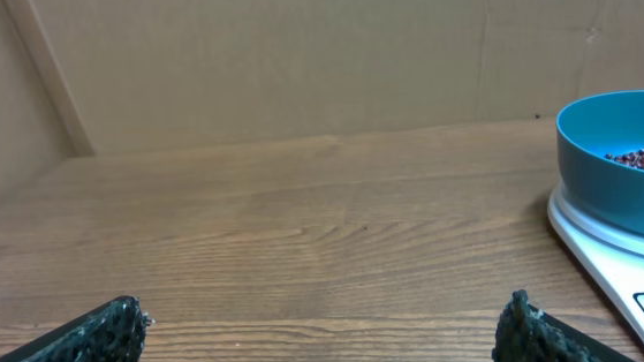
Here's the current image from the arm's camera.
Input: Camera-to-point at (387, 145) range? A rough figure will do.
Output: 22 inches.
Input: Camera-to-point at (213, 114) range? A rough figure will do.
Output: 25 inches.
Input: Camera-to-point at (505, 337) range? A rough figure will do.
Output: 4 inches.
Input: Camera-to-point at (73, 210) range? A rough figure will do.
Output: 20 inches.
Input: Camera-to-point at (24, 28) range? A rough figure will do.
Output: 23 inches.
